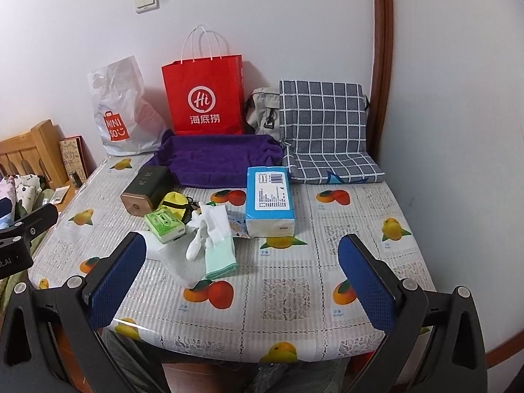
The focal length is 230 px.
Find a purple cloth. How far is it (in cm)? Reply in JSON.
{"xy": [198, 160], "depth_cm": 65.5}
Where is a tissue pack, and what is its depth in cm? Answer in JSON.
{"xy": [269, 202], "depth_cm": 42.0}
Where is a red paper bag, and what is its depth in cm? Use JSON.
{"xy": [204, 89], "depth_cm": 63.5}
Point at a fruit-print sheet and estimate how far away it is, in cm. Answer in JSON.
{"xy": [289, 303], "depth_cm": 30.5}
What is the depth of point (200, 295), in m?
0.327
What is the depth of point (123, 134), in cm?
64.1
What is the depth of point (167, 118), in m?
0.813
